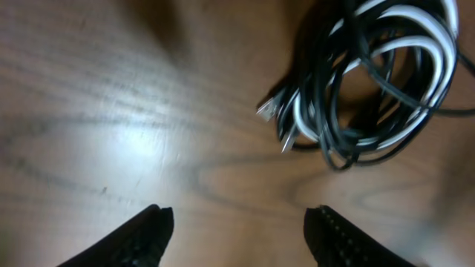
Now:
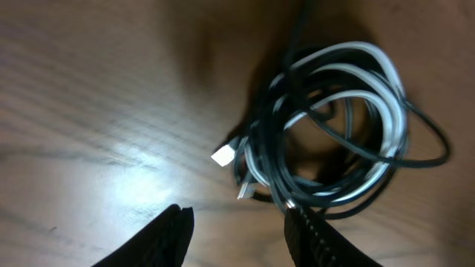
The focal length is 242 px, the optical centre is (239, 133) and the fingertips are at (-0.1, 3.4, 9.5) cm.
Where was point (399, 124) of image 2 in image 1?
[448, 72]
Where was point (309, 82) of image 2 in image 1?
[372, 28]
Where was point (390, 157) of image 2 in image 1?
[432, 107]
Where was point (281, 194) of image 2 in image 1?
[328, 144]
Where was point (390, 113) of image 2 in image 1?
[442, 60]
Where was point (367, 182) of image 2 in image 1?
[404, 130]
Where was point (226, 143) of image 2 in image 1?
[271, 98]
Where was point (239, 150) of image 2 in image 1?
[286, 104]
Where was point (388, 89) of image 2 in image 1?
[447, 34]
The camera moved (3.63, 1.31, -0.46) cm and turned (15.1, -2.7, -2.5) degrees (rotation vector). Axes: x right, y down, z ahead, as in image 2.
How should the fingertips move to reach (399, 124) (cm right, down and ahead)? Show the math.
Same point in image 1: (448, 72)
Lens distortion: small
With the camera's turn undone = (448, 72) rotated by (-15.1, 2.7, 2.5) degrees = (464, 145)
Disparity in x = 464 − 399 = 65 px
Pixels from centre = 464 − 239 = 225 px
Depth = (focal length × move right − pixels from centre × move ahead) ÷ disparity = (242 × 3.63 − 225 × (-0.46)) ÷ 65 = (878.46 − (-103.5)) ÷ 65 = 981.96 ÷ 65 = 15.1 cm
Right of the camera = (x − centre x) × depth ÷ focal length = (399 − 239) × 15.1 ÷ 242 = 10.0 cm
Down from the camera = (y − centre y) × depth ÷ focal length = (124 − 133) × 15.1 ÷ 242 = -0.6 cm
From the fingertips = (right, down, depth) − fingertips = (10.0, -0.6, 15.1) − (-0.1, 3.4, 9.5) = (10.1, -4.0, 5.6) cm
Between the fingers? no
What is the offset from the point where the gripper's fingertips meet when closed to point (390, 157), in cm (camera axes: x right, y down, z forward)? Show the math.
Same point in image 1: (432, 107)
Lens distortion: small
With the camera's turn undone = (432, 107) rotated by (-15.1, 2.7, 2.5) degrees = (453, 181)
Disparity in x = 453 − 390 = 63 px
Pixels from centre = 453 − 239 = 214 px
Depth = (focal length × move right − pixels from centre × move ahead) ÷ disparity = (242 × 3.63 − 214 × (-0.46)) ÷ 63 = (878.46 − (-98.44)) ÷ 63 = 976.9 ÷ 63 = 15.5 cm
Right of the camera = (x − centre x) × depth ÷ focal length = (390 − 239) × 15.5 ÷ 242 = 9.7 cm
Down from the camera = (y − centre y) × depth ÷ focal length = (157 − 133) × 15.5 ÷ 242 = 1.5 cm
From the fingertips = (right, down, depth) − fingertips = (9.7, 1.5, 15.5) − (-0.1, 3.4, 9.5) = (9.8, -1.9, 6.0) cm
Between the fingers? no
